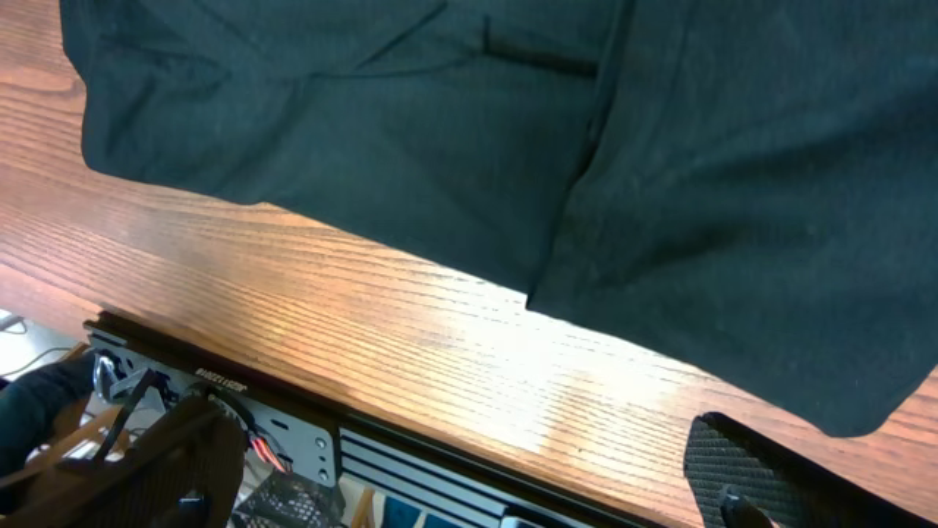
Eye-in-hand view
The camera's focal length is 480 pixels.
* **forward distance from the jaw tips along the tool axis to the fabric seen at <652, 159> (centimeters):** 12.6
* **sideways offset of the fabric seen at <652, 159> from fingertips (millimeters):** right 78
